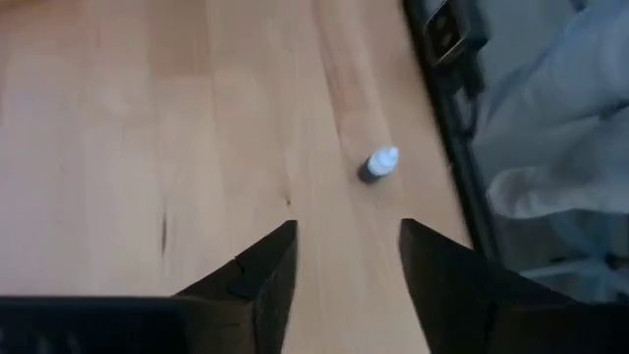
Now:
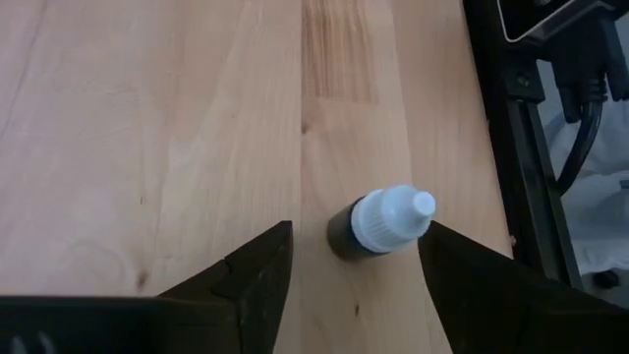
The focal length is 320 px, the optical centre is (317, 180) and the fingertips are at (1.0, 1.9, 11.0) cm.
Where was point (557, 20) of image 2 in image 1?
[455, 51]
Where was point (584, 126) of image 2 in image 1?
[473, 106]
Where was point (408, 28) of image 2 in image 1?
[379, 61]
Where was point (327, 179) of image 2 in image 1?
[353, 150]
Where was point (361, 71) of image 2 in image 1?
[358, 92]
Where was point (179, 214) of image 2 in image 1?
[296, 175]
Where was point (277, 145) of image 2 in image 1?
[328, 139]
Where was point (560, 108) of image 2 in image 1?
[464, 96]
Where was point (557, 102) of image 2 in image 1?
[462, 93]
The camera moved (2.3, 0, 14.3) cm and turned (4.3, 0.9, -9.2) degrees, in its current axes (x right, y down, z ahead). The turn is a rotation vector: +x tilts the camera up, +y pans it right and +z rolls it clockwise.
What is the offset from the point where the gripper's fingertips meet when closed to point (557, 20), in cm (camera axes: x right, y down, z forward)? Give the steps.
In image 1: (455, 51)
Lens distortion: small
Corrected for the turn = (455, 51) rotated by (-4.3, -0.9, 9.2) degrees = (462, 101)
Shift in x = 462 - 557 = -95 px
Pixels from centre = 462 - 317 = 145 px
Depth = (focal length · move right - pixels from centre · move ahead) / shift = (320 · 2.3 - 145 · 14.3) / (-95) = (736 - 2073.5) / (-95) = -1337.5 / (-95) = 14.1 cm
Right of the camera ≈ 10.8 cm
Down from the camera ≈ -7.2 cm
From the fingertips = (right, down, depth) - fingertips = (10.8, -7.2, 14.1) - (1.0, 1.9, 11.0) = (9.8, -9.1, 3.1) cm
Is that point where the fingertips would close? no
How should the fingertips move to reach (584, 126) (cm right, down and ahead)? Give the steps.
In image 1: (473, 106)
Lens distortion: small
Corrected for the turn = (473, 106) rotated by (-4.3, -0.9, 9.2) degrees = (473, 156)
Shift in x = 473 - 584 = -111 px
Pixels from centre = 473 - 317 = 156 px
Depth = (focal length · move right - pixels from centre · move ahead) / shift = (320 · 2.3 - 156 · 14.3) / (-111) = (736 - 2230.8) / (-111) = -1494.8 / (-111) = 13.5 cm
Right of the camera ≈ 11.5 cm
Down from the camera ≈ -2.3 cm
From the fingertips = (right, down, depth) - fingertips = (11.5, -2.3, 13.5) - (1.0, 1.9, 11.0) = (10.5, -4.2, 2.5) cm
Is that point where the fingertips would close? no
